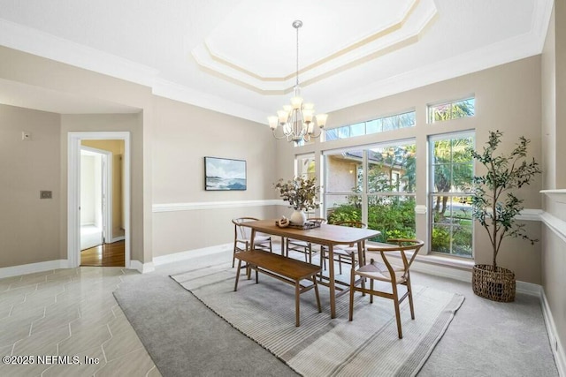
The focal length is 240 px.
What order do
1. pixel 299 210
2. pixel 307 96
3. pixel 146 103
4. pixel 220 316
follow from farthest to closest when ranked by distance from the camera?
pixel 307 96 → pixel 146 103 → pixel 299 210 → pixel 220 316

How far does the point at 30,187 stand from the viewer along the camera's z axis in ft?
11.8

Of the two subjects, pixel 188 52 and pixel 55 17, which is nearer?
pixel 55 17

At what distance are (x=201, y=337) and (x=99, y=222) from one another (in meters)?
6.92

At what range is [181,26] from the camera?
2666mm

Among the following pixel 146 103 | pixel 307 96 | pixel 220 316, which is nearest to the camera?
pixel 220 316

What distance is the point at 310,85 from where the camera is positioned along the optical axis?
4.21 metres

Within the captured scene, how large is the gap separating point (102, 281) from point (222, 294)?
180cm

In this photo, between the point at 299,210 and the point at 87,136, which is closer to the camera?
the point at 299,210

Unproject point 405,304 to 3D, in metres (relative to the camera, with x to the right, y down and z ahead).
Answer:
(1.33, 1.26, 2.59)

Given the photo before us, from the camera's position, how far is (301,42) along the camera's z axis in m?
3.20

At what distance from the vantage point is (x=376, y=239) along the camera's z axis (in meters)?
4.39

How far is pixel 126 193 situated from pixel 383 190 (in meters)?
4.35

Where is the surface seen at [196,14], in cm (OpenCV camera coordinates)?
(-90, -181, 249)

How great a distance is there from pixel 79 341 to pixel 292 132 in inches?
118

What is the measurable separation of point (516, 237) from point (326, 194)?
9.66 feet

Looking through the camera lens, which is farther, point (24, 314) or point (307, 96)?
point (307, 96)

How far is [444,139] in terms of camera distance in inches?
141

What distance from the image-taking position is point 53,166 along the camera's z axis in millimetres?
3750

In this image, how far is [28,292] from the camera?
9.48 ft

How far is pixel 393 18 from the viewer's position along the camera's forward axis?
9.09 ft

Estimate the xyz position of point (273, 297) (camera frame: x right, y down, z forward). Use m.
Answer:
(-0.11, 1.25, 2.76)

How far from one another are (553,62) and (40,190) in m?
6.49
